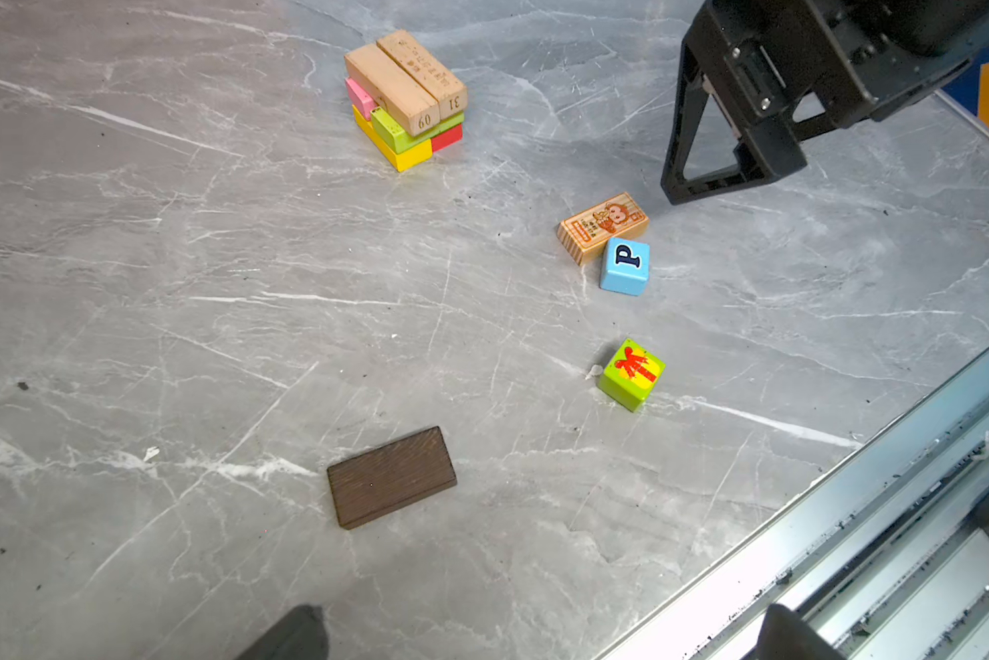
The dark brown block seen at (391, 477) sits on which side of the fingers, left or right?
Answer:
left
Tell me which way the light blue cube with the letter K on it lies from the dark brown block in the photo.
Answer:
up and to the right, but its letter is P, not K
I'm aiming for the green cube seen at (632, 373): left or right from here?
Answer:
right
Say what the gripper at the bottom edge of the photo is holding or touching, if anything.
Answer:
nothing
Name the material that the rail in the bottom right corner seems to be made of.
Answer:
metal
